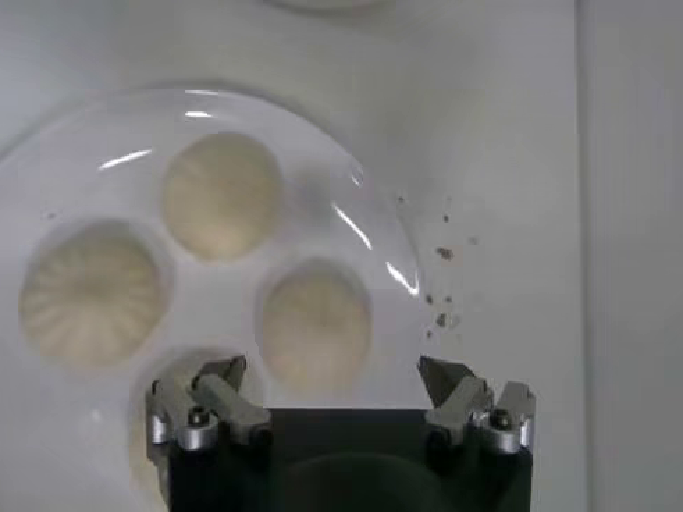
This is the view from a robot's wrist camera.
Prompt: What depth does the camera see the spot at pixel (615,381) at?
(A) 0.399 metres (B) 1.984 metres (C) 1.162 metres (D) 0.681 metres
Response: A

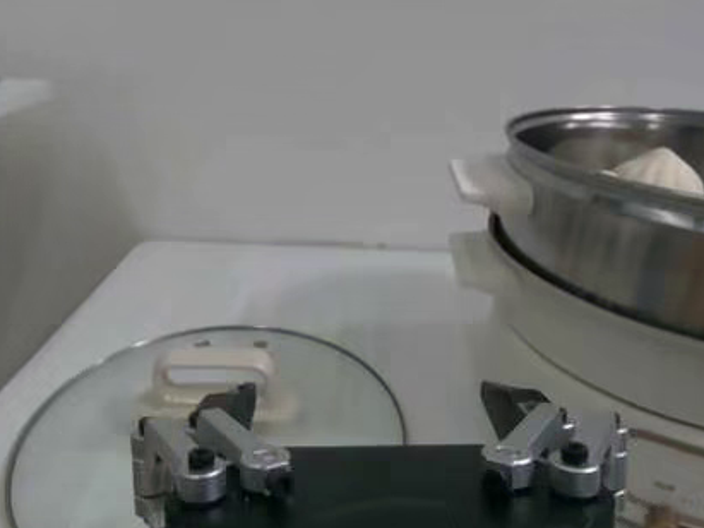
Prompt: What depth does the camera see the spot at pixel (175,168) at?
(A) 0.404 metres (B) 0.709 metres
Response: B

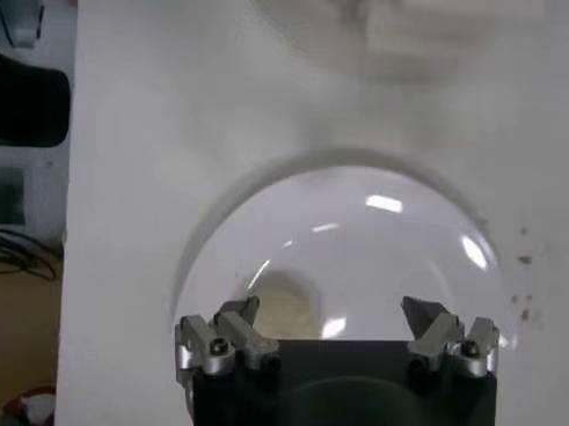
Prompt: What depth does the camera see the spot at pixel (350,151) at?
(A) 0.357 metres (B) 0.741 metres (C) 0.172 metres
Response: A

